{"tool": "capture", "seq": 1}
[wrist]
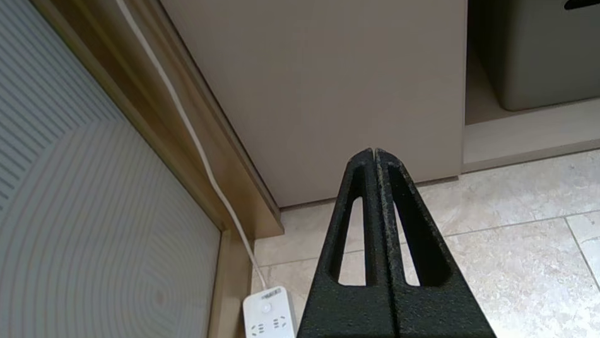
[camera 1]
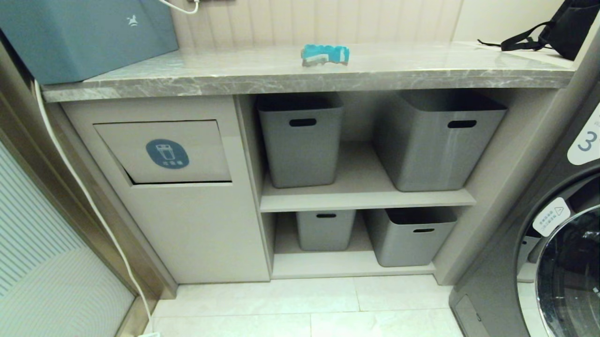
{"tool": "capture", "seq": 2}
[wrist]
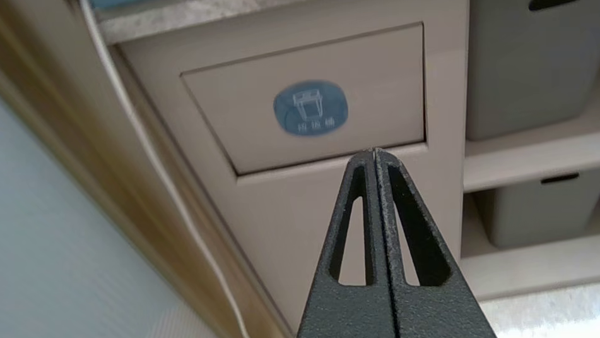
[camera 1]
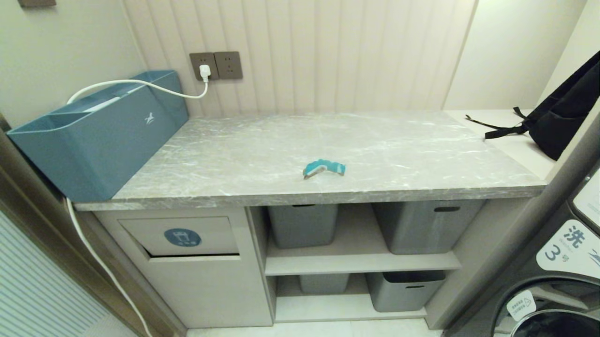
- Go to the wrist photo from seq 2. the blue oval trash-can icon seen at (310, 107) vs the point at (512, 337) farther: The point at (512, 337)
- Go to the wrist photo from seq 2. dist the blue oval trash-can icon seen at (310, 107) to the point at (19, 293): 0.377 m
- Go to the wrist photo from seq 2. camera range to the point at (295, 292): 0.874 m
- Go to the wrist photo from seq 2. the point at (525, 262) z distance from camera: 0.977 m
